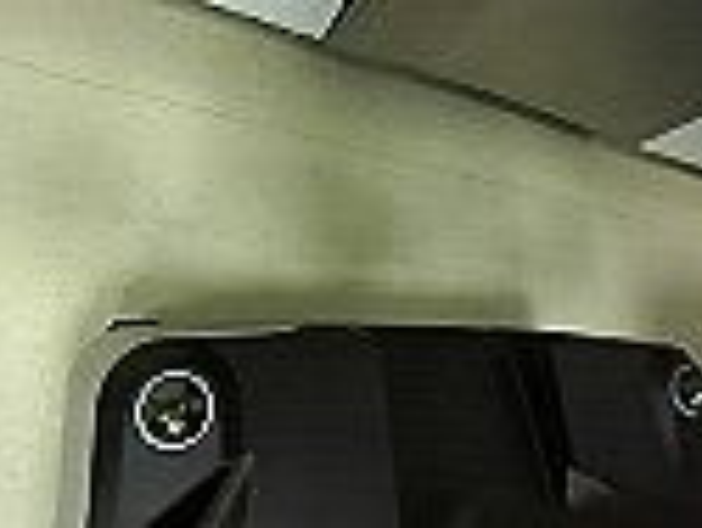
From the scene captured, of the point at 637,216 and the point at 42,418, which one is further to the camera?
the point at 637,216

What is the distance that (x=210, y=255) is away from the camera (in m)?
0.680

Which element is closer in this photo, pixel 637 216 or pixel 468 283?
pixel 468 283

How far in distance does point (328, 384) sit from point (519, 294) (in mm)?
572

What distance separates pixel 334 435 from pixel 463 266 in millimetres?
511

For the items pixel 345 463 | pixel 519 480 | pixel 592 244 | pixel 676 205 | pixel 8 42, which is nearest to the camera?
pixel 345 463

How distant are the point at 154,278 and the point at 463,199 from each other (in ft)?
1.720

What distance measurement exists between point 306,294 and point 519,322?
0.390 m

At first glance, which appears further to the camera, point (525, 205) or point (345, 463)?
point (525, 205)

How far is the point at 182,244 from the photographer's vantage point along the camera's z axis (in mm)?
666

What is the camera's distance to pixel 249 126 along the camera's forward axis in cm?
74.5

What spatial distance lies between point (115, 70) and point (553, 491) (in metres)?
0.726

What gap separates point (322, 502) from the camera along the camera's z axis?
387 mm

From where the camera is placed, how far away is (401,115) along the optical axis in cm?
86.8

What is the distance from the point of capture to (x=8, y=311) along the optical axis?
565 mm

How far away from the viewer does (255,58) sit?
77.1cm

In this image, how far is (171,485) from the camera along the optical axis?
0.347 m

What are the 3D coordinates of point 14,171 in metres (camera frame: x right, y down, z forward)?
(-0.409, -0.113, 0.601)

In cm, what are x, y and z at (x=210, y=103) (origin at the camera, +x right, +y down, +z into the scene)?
(-20.2, -23.1, 72.7)

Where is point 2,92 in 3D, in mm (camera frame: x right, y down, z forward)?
(-432, -213, 613)

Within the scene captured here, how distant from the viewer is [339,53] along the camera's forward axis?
84.0 centimetres

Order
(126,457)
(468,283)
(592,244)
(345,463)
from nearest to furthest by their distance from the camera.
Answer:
(126,457) < (345,463) < (468,283) < (592,244)

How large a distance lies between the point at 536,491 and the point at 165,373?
369 mm
